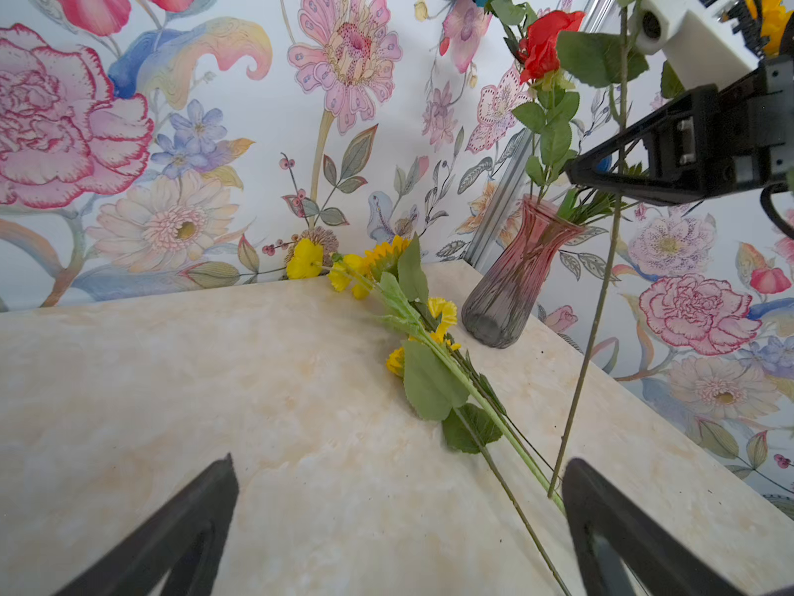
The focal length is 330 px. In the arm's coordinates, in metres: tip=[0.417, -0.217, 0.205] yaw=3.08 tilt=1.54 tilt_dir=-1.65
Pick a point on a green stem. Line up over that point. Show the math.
Green stem: pixel (469, 429)
Where the gripper would land: below the picture
Gap right in the picture ≈ 0.139 m
Gap up in the picture ≈ 0.185 m
Picture right, in the arm's axes = (cos(yaw), sin(yaw)) = (cos(3.08), sin(3.08)) = (-0.998, 0.062)
Picture up, in the arm's axes = (-sin(yaw), cos(yaw)) = (-0.062, -0.998)
Move = gap right × picture right + gap up × picture up = 0.139 × (-0.998, 0.062) + 0.185 × (-0.062, -0.998) = (-0.150, -0.176) m
Goal = tip + move = (0.417, -0.217) + (-0.150, -0.176) = (0.267, -0.393) m
Distance to move = √((-0.150)² + (-0.176)²) = 0.231 m
Already lined up (within 0.02 m)? 0.231 ≥ 0.02, so no
